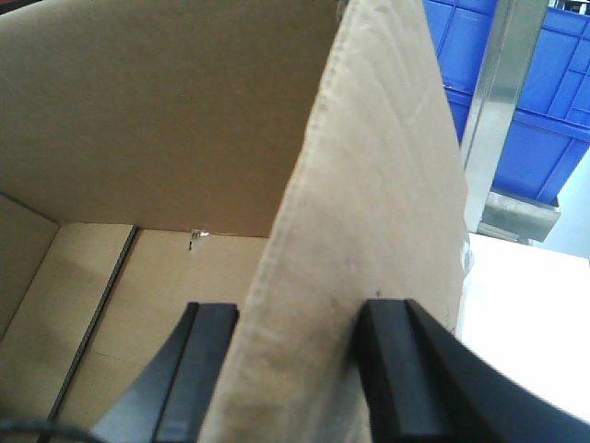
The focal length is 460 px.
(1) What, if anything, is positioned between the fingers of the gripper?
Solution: A brown cardboard flap.
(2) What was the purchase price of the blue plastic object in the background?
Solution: The photo cannot tell its price.
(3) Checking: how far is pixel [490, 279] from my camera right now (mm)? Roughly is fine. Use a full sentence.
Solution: The image puts pixel [490, 279] at a depth of 750 mm.
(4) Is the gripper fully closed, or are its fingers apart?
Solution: The gripper is partly open, with its two fingers apart.
